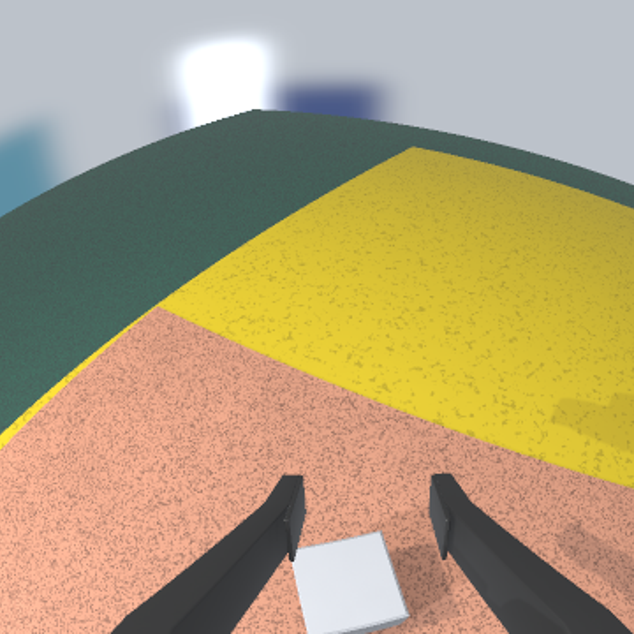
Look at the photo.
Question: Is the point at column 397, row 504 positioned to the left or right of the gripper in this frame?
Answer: right

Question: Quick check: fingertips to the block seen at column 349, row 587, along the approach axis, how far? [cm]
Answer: about 3.6 cm

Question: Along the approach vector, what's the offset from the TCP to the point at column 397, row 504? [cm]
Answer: about 11.9 cm

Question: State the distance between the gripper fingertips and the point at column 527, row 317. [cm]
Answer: about 33.3 cm

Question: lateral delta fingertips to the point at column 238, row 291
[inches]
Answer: 5.5 in left

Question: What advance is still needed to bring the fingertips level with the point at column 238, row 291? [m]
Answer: about 0.309 m

